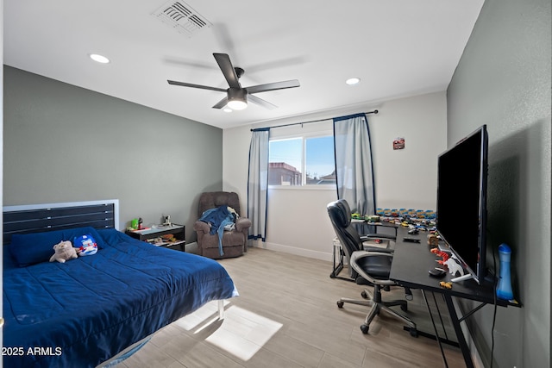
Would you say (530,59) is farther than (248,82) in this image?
No

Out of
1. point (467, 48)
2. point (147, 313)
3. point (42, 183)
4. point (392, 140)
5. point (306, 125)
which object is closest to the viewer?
point (147, 313)

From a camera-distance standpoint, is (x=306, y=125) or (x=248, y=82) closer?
(x=248, y=82)

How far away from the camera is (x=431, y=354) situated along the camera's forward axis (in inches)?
69.0

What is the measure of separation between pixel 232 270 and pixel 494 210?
9.84 feet

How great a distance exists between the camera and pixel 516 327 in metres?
1.11

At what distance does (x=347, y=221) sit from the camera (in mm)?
2373

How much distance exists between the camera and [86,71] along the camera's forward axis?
250 cm

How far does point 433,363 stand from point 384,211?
6.21 ft

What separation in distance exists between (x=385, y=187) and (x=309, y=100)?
1.67 m

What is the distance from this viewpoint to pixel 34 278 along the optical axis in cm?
184

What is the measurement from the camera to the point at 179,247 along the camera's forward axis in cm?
370

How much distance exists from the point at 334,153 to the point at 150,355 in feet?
10.8

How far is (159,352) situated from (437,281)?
6.50 ft

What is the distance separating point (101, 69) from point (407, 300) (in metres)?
4.06

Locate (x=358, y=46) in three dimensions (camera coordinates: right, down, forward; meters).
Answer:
(0.73, -1.22, 2.07)

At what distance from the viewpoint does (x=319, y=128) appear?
3.93 meters

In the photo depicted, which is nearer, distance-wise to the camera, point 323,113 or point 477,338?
point 477,338

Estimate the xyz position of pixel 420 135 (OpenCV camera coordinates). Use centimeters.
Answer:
(195, -65, 314)

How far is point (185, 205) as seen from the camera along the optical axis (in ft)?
14.0

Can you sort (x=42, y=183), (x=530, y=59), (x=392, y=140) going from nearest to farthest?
1. (x=530, y=59)
2. (x=42, y=183)
3. (x=392, y=140)

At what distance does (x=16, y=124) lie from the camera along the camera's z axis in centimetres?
242

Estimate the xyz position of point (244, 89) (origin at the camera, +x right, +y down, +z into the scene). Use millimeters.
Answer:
(-312, -940, 2309)
